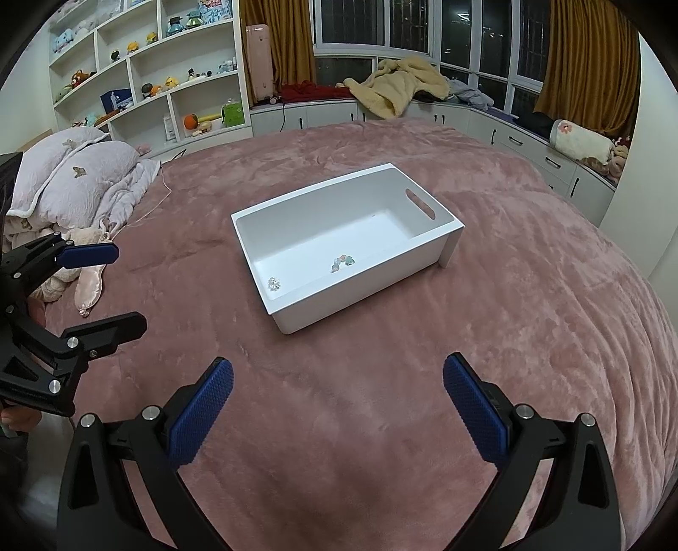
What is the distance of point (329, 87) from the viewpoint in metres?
1.449

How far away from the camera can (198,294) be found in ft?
1.271

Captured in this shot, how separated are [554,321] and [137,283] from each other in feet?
2.520

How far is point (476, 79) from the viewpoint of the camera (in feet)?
6.244

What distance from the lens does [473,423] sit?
0.077 m

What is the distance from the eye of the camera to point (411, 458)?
0.234m

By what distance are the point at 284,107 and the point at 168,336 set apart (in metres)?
1.528

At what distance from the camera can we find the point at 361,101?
1412 millimetres

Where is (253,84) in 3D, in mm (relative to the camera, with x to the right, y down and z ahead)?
(-548, -1258, 1239)

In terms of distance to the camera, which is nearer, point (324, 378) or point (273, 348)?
point (324, 378)

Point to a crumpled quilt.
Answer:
[80, 182]

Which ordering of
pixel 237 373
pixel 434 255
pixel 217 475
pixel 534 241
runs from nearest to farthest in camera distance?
pixel 217 475, pixel 237 373, pixel 434 255, pixel 534 241

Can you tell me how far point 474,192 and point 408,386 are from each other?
51.6cm

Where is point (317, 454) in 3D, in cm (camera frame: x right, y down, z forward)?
(-2.5, 19.5, 24.6)

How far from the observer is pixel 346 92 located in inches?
55.22

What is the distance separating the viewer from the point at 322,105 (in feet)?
4.560

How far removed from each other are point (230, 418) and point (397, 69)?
8.108ft

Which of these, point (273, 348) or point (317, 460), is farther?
point (273, 348)
